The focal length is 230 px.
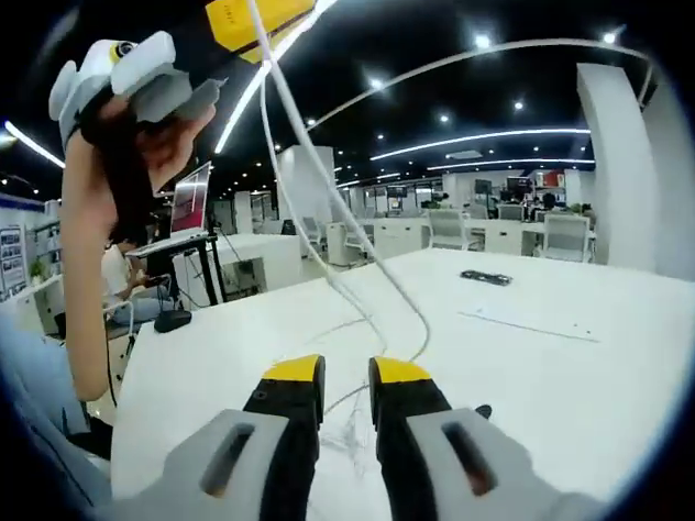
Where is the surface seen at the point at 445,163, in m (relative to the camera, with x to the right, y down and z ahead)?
(2.407, -2.372, 4.930)

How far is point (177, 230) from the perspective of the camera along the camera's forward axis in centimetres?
73.5

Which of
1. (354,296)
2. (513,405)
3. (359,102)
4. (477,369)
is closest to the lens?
(513,405)

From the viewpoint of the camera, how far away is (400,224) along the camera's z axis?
2786 millimetres

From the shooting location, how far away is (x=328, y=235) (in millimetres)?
4020

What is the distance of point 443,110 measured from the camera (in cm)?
314.1

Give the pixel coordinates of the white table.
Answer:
(569, 370)

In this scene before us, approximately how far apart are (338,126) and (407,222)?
2788 mm

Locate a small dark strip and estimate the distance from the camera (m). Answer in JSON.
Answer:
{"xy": [485, 278], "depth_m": 0.540}

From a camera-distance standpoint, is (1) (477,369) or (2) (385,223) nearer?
(1) (477,369)

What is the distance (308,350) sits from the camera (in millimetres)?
331

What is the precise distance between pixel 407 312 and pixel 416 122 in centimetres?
447.6

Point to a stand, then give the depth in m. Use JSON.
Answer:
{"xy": [206, 268], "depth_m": 0.853}

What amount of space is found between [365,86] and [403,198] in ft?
9.960

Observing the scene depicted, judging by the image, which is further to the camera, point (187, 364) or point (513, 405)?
point (187, 364)

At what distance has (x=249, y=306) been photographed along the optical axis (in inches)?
20.84

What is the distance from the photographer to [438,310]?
418 mm

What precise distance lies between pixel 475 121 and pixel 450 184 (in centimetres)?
186.6

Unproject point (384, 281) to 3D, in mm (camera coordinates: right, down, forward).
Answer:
(101, 59, 629)

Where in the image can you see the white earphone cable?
[341, 206]

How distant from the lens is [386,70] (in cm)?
223.2
